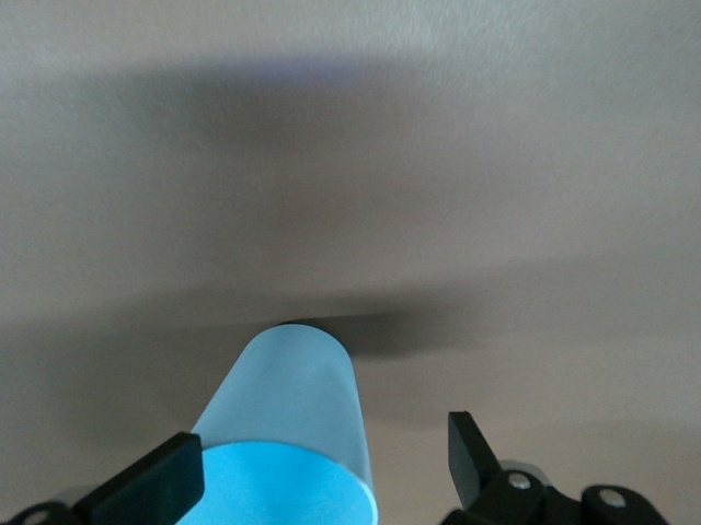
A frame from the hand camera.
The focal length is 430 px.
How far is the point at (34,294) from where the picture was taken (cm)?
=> 20 cm.
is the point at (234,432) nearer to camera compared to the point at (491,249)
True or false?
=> True.
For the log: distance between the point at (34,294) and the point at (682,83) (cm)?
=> 29 cm.
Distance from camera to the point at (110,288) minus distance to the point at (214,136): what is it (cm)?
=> 3 cm.
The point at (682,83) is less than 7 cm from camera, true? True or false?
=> False.
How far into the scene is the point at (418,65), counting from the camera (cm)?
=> 16 cm.
